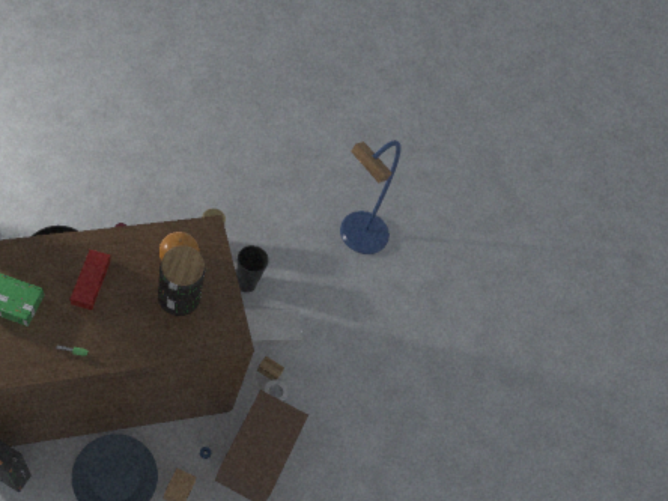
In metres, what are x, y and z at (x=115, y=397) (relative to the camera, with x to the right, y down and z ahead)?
(-0.398, 0.270, 1.331)

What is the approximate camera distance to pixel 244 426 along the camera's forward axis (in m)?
1.46

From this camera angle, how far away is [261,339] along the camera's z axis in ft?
5.41

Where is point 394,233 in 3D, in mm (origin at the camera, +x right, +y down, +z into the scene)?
(145, -39, 1912)

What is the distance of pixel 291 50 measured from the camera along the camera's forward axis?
7.083 ft

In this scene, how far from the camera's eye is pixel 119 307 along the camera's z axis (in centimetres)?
129.1

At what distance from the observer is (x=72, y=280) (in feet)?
4.25

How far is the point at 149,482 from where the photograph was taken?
144.3 centimetres

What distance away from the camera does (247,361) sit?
1341 millimetres

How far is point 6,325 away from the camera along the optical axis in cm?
122.3

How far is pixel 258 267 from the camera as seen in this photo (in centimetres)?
171.1

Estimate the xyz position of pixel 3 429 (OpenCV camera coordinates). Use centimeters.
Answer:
(-61.6, 33.6, 132.8)
